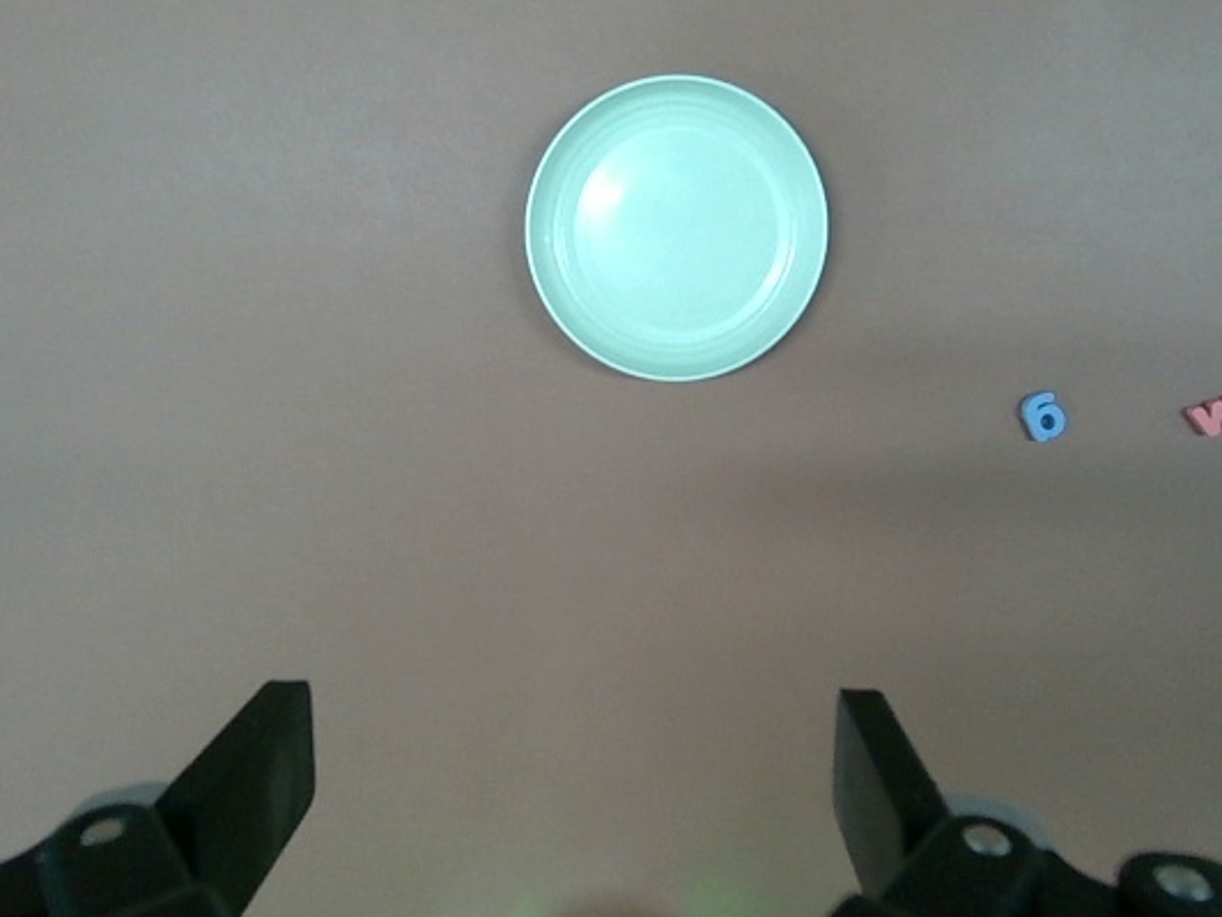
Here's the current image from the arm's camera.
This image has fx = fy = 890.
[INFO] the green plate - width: 20.1 cm
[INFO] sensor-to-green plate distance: 60.8 cm
